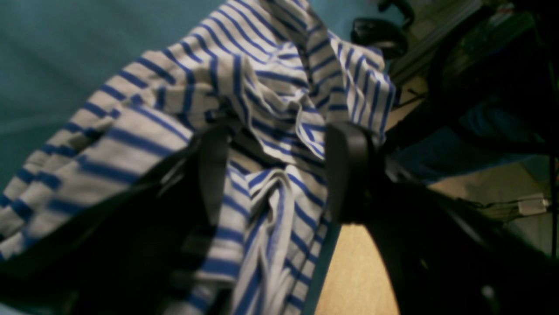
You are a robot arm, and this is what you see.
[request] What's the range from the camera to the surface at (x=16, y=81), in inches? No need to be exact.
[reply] I'd estimate 6 in.
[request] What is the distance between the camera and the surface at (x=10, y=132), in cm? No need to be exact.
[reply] I'd say 14 cm.
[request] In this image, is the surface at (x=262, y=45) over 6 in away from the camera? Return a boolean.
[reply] True
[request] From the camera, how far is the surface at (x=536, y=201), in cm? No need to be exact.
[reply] Roughly 126 cm from the viewpoint.
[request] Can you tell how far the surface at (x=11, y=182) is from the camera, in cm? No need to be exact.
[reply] 14 cm from the camera.
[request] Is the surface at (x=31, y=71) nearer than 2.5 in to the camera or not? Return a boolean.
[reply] False
